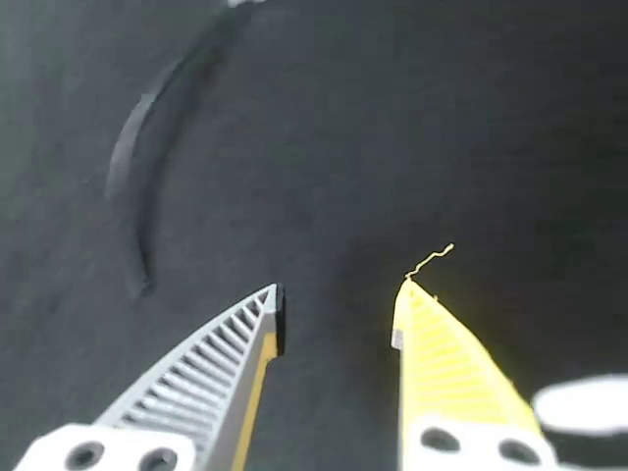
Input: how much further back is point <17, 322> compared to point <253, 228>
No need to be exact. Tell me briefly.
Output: 3 centimeters farther.
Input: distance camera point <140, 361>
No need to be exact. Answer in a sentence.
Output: It's roughly 18 centimeters from the lens.
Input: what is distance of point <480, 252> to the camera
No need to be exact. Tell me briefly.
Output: Estimated at 15 centimeters.
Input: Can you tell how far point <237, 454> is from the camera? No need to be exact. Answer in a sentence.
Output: It's 9 centimeters away.
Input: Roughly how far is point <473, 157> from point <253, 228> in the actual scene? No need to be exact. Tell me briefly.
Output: Somewhere around 8 centimeters.
